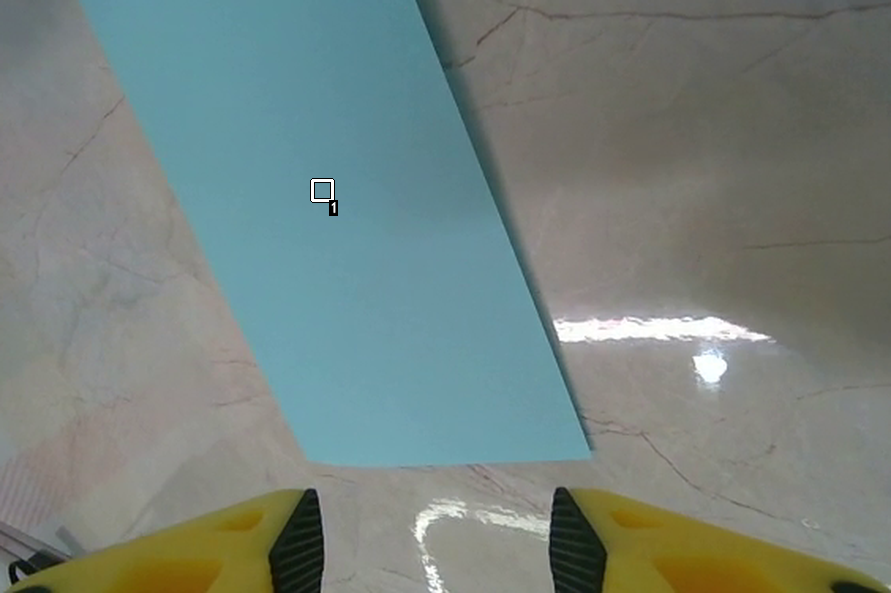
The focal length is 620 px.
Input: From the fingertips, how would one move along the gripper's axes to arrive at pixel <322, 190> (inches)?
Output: 1.0 inches to the left, then 1.1 inches up, then 3.0 inches forward.
